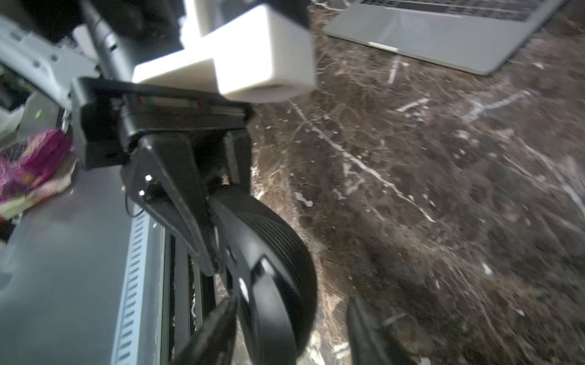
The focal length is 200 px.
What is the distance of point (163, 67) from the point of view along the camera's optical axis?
9.8cm

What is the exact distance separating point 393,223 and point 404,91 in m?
0.186

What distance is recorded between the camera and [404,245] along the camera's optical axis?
0.663 feet

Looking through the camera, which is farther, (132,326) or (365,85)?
(365,85)

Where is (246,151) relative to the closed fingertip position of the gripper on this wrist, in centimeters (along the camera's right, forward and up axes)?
(-3.1, 4.9, 7.5)

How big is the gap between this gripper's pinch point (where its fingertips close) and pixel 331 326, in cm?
12.5

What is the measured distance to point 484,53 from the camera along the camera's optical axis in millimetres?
268

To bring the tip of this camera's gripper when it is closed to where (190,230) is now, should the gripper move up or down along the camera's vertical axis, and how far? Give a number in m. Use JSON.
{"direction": "up", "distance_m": 0.028}

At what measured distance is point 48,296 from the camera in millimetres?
334

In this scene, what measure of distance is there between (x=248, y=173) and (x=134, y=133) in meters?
0.066

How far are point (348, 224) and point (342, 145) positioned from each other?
0.350 feet

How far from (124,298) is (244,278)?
11.89 inches

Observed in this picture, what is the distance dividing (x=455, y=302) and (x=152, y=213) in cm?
24.2

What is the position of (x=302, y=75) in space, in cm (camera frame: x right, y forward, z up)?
(0.5, 7.6, 3.9)

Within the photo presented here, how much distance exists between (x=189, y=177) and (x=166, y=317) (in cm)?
22.5

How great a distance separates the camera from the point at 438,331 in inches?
6.53

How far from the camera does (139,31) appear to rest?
0.126 meters

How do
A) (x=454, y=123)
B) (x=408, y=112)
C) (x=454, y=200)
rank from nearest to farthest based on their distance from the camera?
(x=454, y=200), (x=454, y=123), (x=408, y=112)

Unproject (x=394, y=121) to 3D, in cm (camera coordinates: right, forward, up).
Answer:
(13.9, 27.1, 8.2)

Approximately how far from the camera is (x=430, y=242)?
0.642 ft

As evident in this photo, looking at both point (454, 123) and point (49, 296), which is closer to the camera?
point (454, 123)

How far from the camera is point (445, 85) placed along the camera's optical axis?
10.67 inches

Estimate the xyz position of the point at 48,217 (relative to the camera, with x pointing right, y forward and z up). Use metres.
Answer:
(-0.533, 0.452, -0.060)

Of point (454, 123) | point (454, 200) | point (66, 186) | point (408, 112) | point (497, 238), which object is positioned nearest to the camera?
point (497, 238)

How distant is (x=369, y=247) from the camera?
0.212 m

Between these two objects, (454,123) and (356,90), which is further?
(356,90)

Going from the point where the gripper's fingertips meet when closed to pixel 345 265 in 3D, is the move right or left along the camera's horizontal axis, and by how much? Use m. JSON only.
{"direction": "right", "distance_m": 0.057}
